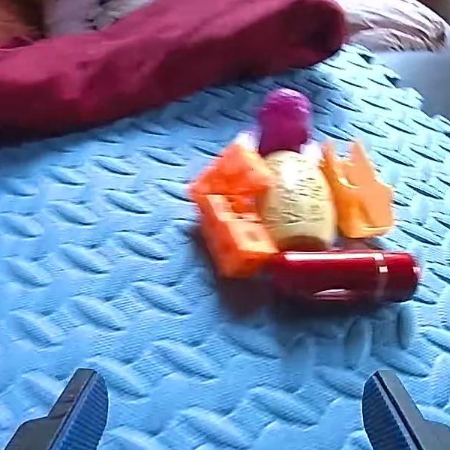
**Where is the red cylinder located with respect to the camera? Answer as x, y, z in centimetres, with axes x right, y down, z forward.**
[5.0, 1.1, 20.9]

